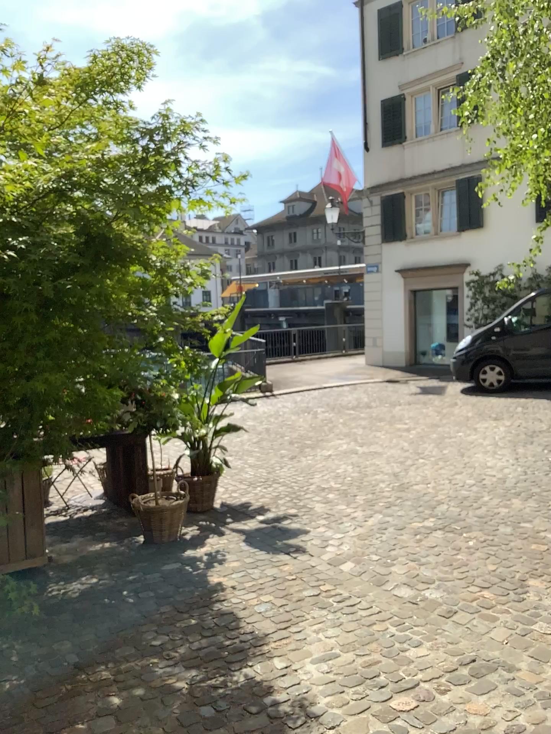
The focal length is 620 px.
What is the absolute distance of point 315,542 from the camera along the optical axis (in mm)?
4316

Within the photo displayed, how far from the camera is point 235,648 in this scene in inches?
114

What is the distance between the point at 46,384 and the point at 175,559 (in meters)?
1.84

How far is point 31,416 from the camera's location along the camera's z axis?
2904 mm

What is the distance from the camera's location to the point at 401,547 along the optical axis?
410 centimetres

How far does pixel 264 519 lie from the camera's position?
4.86 meters

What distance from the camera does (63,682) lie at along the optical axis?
104 inches

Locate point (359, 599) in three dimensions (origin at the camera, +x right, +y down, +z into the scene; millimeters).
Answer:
(450, 1286, 3383)

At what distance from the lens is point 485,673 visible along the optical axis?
102 inches

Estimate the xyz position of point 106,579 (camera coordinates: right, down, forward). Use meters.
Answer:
(-1.05, 1.32, 3.81)

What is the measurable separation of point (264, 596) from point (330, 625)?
512 mm

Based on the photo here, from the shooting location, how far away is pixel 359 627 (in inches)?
120

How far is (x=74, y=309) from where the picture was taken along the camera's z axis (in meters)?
2.85

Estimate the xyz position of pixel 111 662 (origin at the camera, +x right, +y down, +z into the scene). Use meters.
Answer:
(-0.75, 1.35, 2.80)

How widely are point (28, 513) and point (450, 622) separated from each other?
8.54ft
